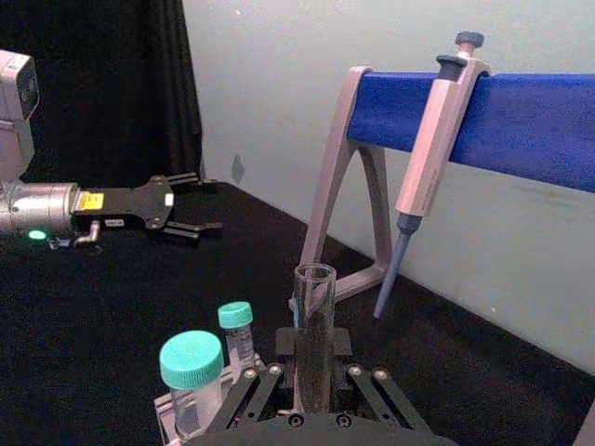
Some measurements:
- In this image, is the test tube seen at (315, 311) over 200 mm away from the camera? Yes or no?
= no
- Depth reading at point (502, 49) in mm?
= 349
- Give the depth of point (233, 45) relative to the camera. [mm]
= 750
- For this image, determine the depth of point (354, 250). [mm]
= 583
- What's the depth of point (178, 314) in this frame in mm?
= 437
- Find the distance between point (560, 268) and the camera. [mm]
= 354
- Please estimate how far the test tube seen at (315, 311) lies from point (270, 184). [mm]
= 644
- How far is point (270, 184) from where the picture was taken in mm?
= 771
